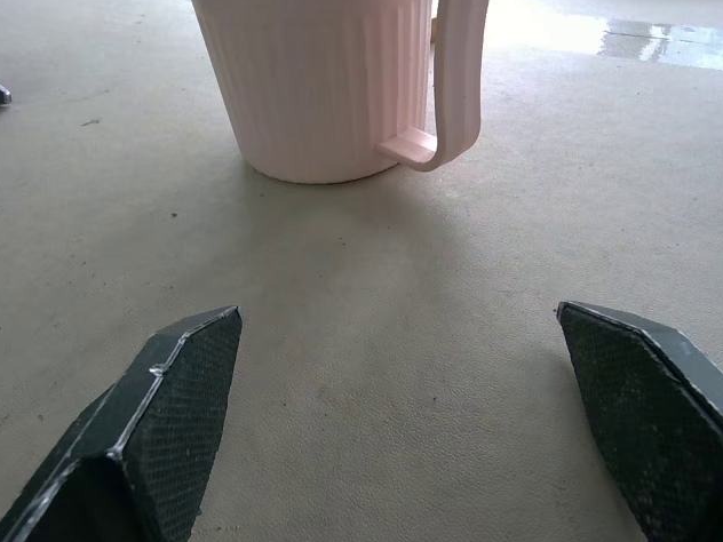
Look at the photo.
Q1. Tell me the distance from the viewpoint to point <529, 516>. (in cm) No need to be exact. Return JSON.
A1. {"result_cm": 8}

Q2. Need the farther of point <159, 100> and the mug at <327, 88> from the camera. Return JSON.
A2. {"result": "point <159, 100>"}

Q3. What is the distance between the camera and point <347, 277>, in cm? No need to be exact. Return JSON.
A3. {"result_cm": 13}

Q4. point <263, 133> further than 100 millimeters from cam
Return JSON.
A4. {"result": true}

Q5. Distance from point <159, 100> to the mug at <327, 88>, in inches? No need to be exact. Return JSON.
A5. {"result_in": 5}

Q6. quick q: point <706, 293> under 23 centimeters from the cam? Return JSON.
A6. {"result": true}

